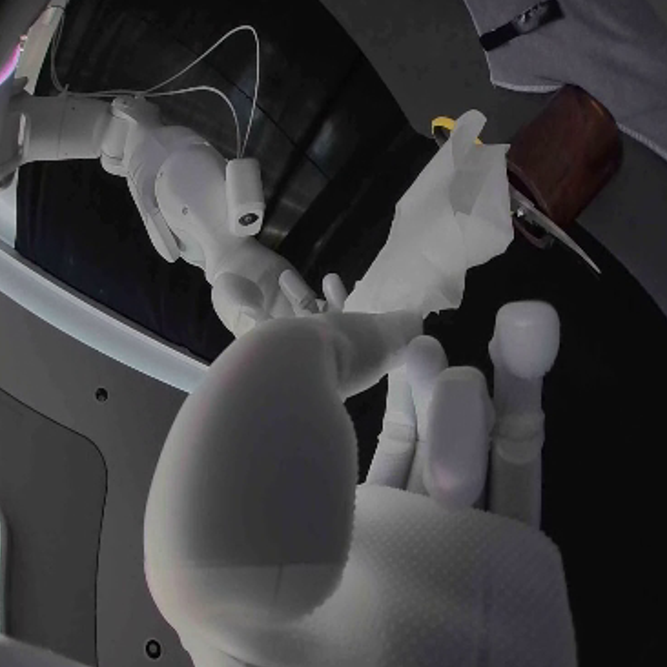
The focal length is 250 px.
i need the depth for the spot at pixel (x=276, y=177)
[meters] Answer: around 1.060m
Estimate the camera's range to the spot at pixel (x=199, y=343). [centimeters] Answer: around 135.8cm
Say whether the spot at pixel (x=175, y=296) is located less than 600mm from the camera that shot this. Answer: nope
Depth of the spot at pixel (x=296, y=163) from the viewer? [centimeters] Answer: around 104.7cm
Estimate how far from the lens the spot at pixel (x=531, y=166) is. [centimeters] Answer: around 13.6cm
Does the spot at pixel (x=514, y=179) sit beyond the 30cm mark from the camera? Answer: nope
